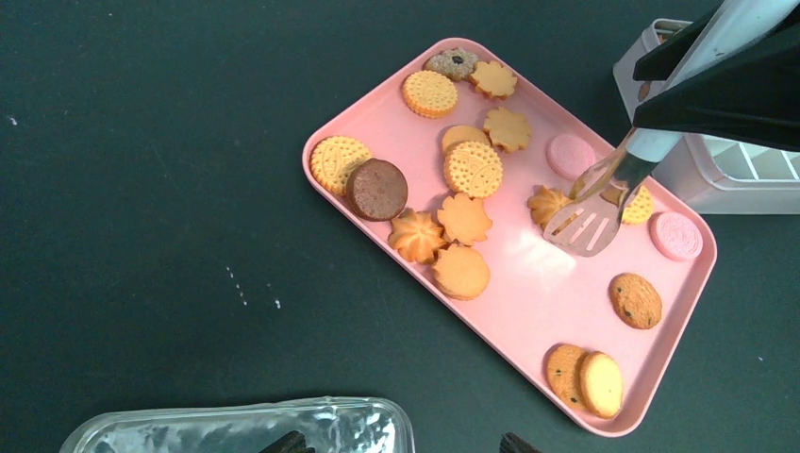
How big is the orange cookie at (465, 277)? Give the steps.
True span ≈ 4.0 cm
Edges: (439, 251), (480, 292)
Span in pixels = √((480 − 439)² + (292 − 251)²) = 58 px
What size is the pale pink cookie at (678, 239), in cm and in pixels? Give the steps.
True span ≈ 4.5 cm
Edges: (656, 217), (696, 257)
Span in pixels = √((696 − 656)² + (257 − 217)²) = 57 px
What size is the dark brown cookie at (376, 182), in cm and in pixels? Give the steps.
True span ≈ 4.3 cm
Edges: (376, 159), (376, 220)
Span in pixels = 220 − 159 = 61 px
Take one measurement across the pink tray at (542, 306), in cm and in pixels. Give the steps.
True span ≈ 30.7 cm
Edges: (377, 86), (673, 351)
Span in pixels = √((673 − 377)² + (351 − 86)²) = 397 px
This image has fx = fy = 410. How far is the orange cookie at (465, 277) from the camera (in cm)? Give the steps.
Depth = focal length × true span ÷ span in pixels = 410 × 4.0 ÷ 58 = 28.3 cm
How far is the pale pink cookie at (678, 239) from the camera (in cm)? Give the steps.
Depth = focal length × true span ÷ span in pixels = 410 × 4.5 ÷ 57 = 32.4 cm
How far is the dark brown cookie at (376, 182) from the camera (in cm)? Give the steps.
Depth = focal length × true span ÷ span in pixels = 410 × 4.3 ÷ 61 = 28.9 cm
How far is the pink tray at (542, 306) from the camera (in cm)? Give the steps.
Depth = focal length × true span ÷ span in pixels = 410 × 30.7 ÷ 397 = 31.7 cm
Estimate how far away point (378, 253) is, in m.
0.29
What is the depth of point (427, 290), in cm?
29.1
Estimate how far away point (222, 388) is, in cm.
24.3
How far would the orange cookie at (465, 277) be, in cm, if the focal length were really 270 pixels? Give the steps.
Depth = focal length × true span ÷ span in pixels = 270 × 4.0 ÷ 58 = 18.6 cm
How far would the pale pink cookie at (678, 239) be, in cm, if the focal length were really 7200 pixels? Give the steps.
Depth = focal length × true span ÷ span in pixels = 7200 × 4.5 ÷ 57 = 568.4 cm
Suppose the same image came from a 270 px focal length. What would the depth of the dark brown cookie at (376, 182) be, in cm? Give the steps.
Depth = focal length × true span ÷ span in pixels = 270 × 4.3 ÷ 61 = 19.0 cm
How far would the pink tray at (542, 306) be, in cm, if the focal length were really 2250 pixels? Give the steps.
Depth = focal length × true span ÷ span in pixels = 2250 × 30.7 ÷ 397 = 174.0 cm
